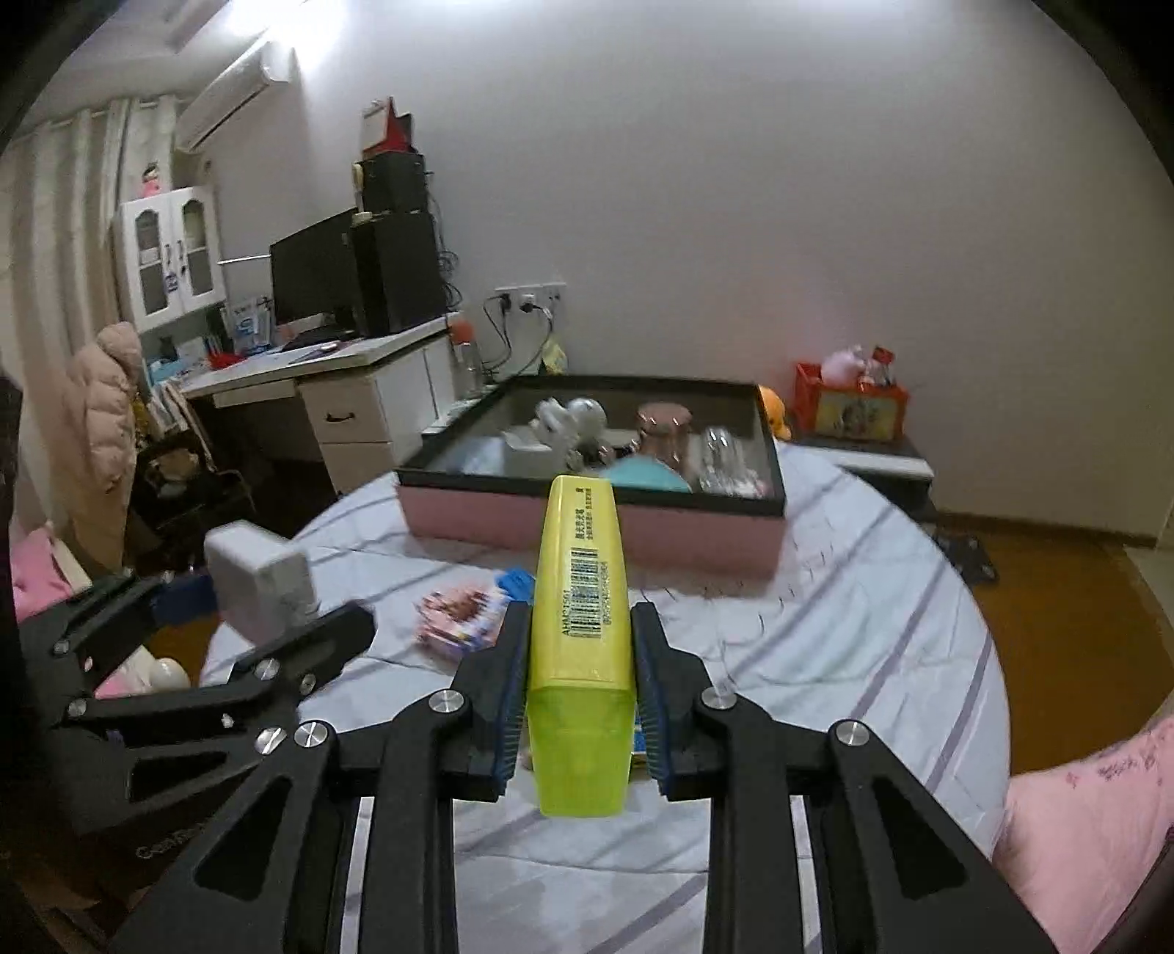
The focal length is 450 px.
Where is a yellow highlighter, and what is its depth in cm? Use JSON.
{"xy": [584, 624], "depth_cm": 10.4}
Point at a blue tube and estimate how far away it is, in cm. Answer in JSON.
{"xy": [514, 584], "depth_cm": 27.6}
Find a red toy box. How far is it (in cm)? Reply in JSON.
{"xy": [852, 408], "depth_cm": 106.6}
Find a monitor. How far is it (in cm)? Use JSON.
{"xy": [316, 272], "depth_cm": 127.7}
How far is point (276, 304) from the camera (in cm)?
138.2
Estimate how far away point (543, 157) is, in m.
1.077
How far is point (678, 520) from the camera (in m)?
0.272
